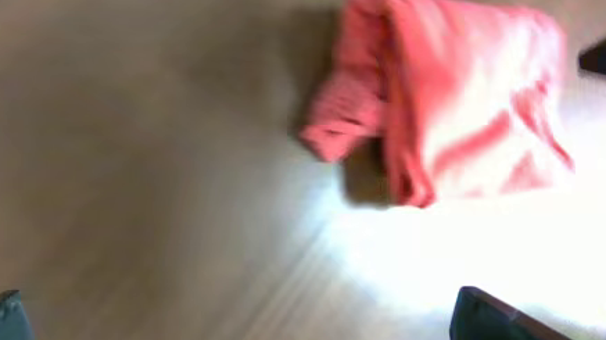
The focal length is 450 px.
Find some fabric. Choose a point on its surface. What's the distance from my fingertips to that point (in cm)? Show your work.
Where the fingertips would meet: at (240, 313), depth ~ 9.5 cm
Fabric: at (444, 82), depth ~ 34.8 cm
Ahead = object depth - fingertip depth = 34.8 - 9.5 = 25.3 cm
Right of the fingertips ~ 15.6 cm
Down from the fingertips ~ -8.9 cm
Straight-line distance = sqrt(ahead**2 + right**2 + down**2) = sqrt(25.3**2 + 15.6**2 + (-8.9)**2) = 31.0 cm
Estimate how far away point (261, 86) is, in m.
0.362
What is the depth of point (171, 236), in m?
0.317
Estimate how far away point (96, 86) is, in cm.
31.6
